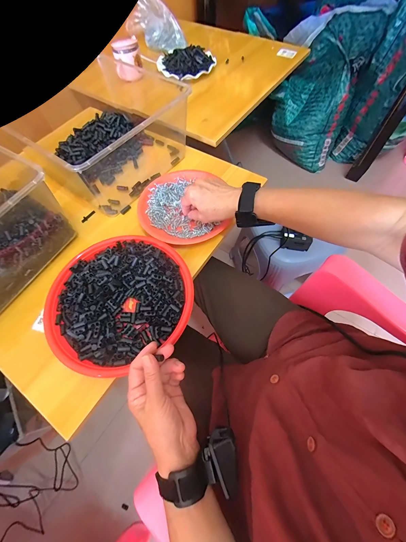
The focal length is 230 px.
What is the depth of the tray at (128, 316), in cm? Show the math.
Endpoints: (44, 306), (193, 306)
Physical size ≈ 25.0 cm
Size in the image = 193 - 44 = 149 px
Distance from the camera = focal length · physical size / size in the image = 230 · 25.0 / 149 = 38.6 cm
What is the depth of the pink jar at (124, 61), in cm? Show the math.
Endpoints: (123, 38), (133, 81)
Physical size ≈ 13.5 cm
Size in the image = √((133 - 123)² + (81 - 38)²) = 44 px
Distance from the camera = focal length · physical size / size in the image = 230 · 13.5 / 44 = 70.6 cm
